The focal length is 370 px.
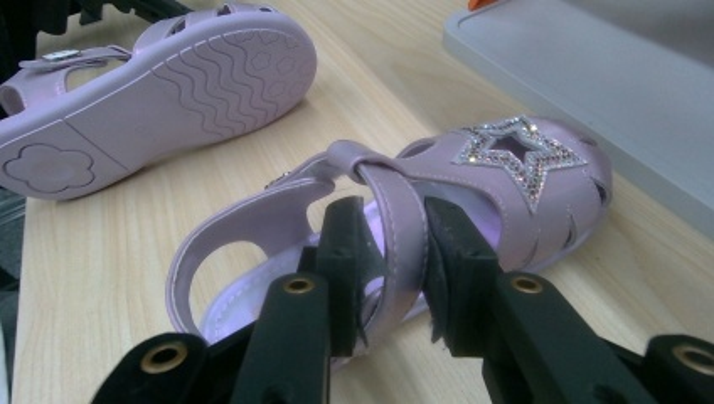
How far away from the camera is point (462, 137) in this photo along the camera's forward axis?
0.136 meters

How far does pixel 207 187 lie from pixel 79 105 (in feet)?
0.225

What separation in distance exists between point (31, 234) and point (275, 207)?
0.169 m

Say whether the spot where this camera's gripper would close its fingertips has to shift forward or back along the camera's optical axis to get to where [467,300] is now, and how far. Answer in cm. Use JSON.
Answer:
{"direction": "back", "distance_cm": 3.9}

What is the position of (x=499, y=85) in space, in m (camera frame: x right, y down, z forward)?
(0.088, -0.072, 0.224)

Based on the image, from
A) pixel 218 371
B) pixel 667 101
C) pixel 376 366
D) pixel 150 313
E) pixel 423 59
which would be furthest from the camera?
pixel 423 59

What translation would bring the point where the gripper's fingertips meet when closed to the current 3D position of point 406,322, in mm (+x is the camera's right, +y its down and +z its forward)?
(11, 42, 33)

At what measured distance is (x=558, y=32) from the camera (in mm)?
237

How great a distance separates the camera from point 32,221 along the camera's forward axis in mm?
204

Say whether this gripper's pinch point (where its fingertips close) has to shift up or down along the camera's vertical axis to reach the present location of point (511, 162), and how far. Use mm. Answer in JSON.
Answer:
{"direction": "up", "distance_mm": 20}

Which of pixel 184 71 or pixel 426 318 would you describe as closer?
pixel 426 318

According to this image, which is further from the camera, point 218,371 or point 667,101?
point 667,101

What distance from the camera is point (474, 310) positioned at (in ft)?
0.244

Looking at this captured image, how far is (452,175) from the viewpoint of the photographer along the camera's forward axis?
110 millimetres

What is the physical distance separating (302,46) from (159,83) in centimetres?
7.4

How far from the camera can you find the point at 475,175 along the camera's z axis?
4.43 inches

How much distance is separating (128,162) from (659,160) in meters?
0.268

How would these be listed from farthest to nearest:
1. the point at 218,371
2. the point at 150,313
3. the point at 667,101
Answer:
the point at 667,101 > the point at 150,313 > the point at 218,371

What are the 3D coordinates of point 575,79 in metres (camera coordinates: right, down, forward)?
(0.125, -0.070, 0.209)

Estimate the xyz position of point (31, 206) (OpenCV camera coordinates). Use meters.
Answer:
(-0.189, 0.003, 0.212)

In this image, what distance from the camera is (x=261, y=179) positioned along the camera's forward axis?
7.96 inches

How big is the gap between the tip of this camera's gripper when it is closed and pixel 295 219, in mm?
37

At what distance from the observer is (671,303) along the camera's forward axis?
0.454ft

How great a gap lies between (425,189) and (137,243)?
15.6 cm

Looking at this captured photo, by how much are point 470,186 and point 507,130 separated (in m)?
0.050

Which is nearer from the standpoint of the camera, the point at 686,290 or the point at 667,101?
the point at 686,290

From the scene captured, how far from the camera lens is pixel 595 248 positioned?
0.155 meters
